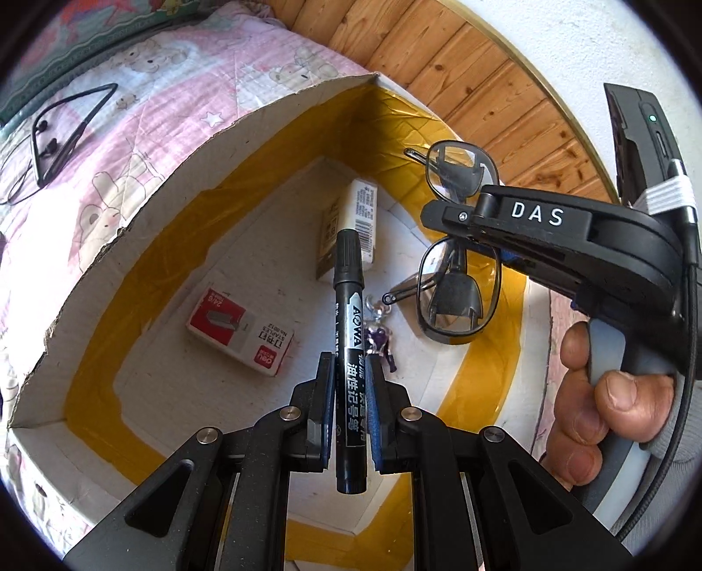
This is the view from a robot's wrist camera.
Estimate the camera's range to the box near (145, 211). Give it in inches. About 2.8 inches.
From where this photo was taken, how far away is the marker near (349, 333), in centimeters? The marker near (349, 333) sits about 12.2 centimeters away.
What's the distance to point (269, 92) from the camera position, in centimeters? 26.8 centimeters or so.
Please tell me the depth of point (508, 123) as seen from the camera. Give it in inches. It's roughly 13.9 inches from the lens.
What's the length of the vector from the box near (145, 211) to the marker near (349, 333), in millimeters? 99 millimeters
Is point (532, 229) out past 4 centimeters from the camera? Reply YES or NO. YES
